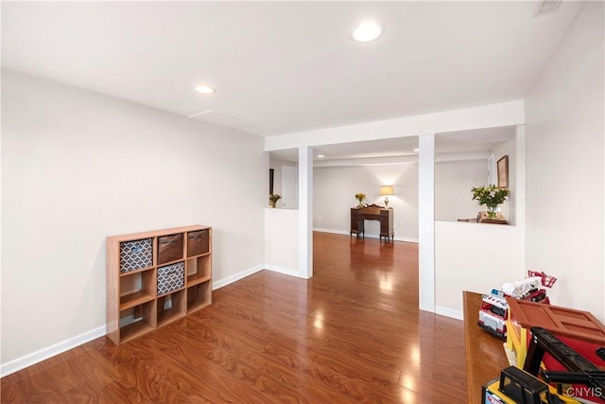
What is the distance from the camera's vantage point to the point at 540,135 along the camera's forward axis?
1.89m

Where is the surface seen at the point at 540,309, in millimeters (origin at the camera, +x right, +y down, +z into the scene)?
(1002, 454, 1047)

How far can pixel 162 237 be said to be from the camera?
254 cm

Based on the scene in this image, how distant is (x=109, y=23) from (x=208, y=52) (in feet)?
1.68

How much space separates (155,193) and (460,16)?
2998 mm

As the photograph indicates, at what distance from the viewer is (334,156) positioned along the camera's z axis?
21.0 feet

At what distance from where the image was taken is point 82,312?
2.26 meters

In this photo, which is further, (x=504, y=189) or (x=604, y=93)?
(x=504, y=189)

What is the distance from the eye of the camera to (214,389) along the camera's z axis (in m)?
1.74

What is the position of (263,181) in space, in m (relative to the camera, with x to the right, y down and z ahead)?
(-0.67, -0.36, 4.27)

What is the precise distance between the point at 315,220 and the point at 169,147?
5.88 meters

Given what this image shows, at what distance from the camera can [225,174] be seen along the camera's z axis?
358 cm

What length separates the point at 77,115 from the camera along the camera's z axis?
2174mm

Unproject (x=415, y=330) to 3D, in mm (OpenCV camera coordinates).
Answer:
(1124, 1279, 2471)

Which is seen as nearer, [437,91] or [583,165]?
[583,165]

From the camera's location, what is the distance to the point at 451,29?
54.2 inches

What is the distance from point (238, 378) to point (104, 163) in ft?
7.38

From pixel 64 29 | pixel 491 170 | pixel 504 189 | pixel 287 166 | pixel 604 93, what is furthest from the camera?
pixel 287 166

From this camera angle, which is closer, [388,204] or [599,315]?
[599,315]

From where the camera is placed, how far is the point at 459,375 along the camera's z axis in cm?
186

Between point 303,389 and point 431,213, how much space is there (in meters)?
2.20

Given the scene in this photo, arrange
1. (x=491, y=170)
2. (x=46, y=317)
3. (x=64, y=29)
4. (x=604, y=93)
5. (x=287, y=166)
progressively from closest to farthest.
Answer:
(x=604, y=93) → (x=64, y=29) → (x=46, y=317) → (x=491, y=170) → (x=287, y=166)

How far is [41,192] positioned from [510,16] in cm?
337
